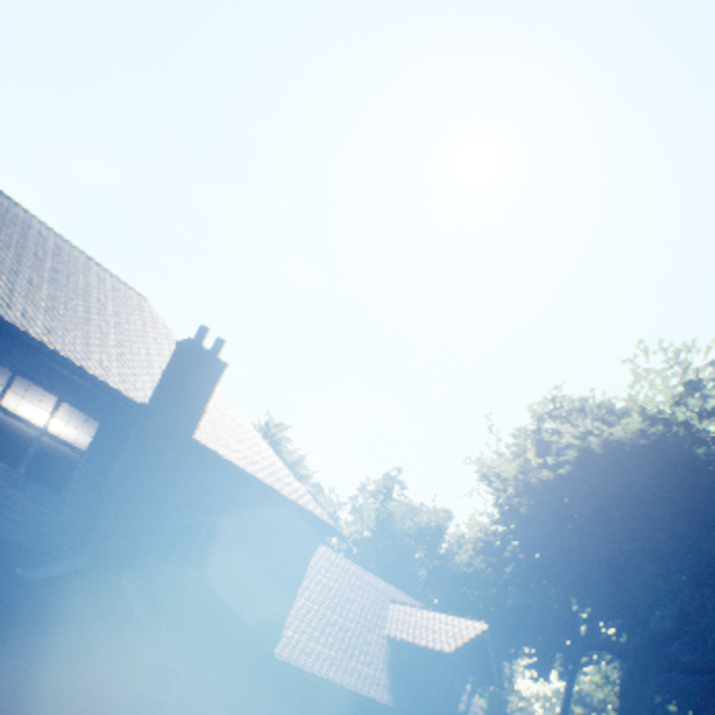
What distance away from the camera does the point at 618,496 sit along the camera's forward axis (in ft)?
134

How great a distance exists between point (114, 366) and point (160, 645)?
5970mm

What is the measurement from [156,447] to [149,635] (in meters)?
3.99

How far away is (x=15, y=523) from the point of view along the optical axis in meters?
11.4

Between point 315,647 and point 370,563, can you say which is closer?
point 315,647

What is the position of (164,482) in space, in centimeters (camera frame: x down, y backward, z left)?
(258, -1293, 393)

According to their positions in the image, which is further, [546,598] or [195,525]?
[546,598]

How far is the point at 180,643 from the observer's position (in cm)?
1324

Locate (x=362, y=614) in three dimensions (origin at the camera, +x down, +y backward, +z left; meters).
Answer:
(8.39, -20.34, -0.16)

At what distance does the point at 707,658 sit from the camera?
42.4 m

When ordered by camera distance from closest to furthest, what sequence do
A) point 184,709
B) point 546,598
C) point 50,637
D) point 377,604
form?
point 50,637 < point 184,709 < point 377,604 < point 546,598

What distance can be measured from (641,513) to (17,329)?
3800cm

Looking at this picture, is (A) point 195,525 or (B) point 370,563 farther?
(B) point 370,563

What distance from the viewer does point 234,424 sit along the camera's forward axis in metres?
16.6

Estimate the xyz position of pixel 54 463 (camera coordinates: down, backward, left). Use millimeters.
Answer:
(3723, -21802, 10437)

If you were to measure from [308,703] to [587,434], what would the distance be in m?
33.7

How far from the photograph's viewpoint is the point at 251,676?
46.9 feet

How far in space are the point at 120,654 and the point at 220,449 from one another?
4.80 meters

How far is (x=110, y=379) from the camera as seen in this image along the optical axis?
42.8ft

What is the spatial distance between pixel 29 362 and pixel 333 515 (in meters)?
60.9

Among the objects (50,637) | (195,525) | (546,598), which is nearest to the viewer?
(50,637)

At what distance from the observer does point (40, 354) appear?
39.3ft

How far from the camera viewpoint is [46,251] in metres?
16.2
